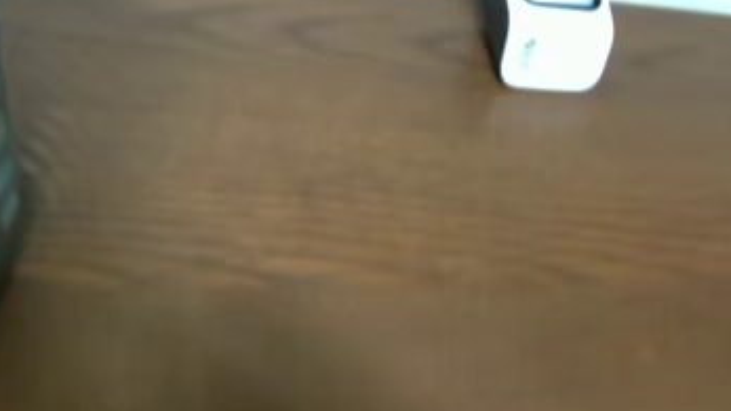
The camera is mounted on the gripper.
estimated depth of the spot at 416,70 (cm):
54
the spot at 677,163 range from camera (cm):
51
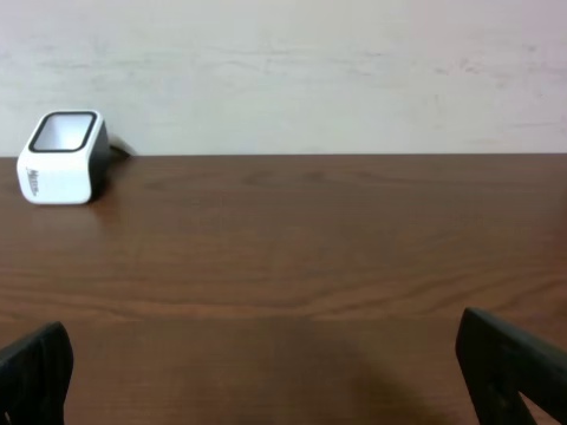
estimated depth of the spot at 551,211 (cm):
48
the spot at 451,37 range from camera (cm):
53
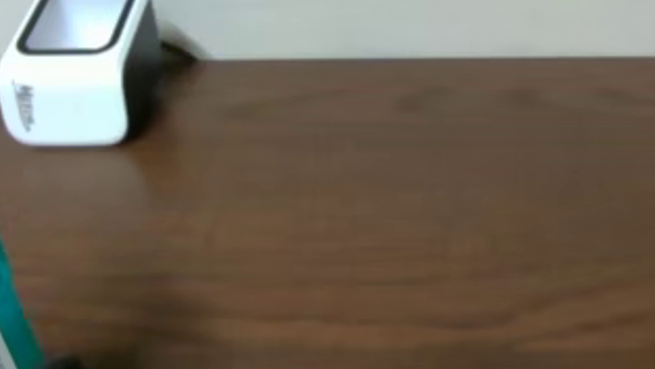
estimated depth of the spot at 222,136 (cm):
50
the spot at 338,255 range from camera (cm):
38
